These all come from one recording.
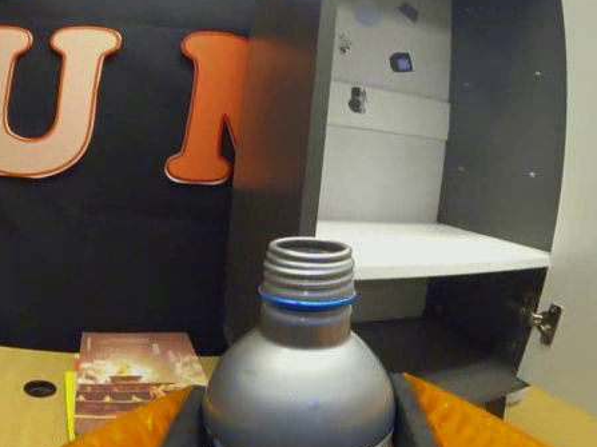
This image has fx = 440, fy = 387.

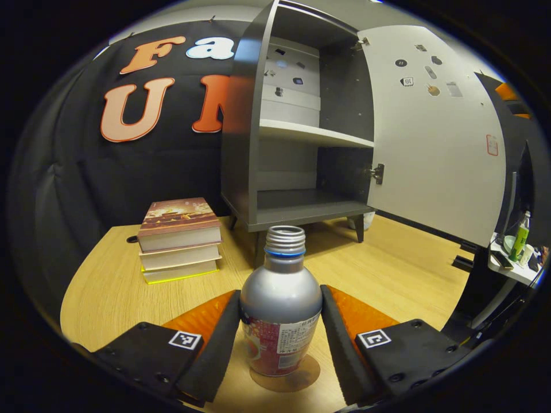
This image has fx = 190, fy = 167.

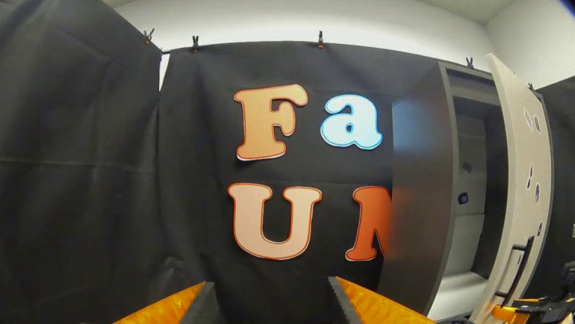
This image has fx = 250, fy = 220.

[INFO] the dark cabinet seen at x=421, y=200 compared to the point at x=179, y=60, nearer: dark cabinet seen at x=421, y=200
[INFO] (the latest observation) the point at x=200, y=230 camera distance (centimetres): 86.7
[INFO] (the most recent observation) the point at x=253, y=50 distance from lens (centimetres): 92.7
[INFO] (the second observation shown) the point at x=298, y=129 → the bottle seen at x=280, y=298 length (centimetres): 31.4
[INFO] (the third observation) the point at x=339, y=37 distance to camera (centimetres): 95.5
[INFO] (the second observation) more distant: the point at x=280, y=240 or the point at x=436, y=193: point at x=436, y=193
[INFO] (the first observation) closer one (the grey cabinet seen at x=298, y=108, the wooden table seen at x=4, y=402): grey cabinet
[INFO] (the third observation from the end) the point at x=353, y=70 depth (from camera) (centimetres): 66.3
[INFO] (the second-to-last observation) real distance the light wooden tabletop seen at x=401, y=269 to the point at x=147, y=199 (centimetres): 89.6
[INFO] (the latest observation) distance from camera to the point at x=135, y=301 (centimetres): 55.5
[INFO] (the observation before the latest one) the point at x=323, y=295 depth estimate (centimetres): 12.5
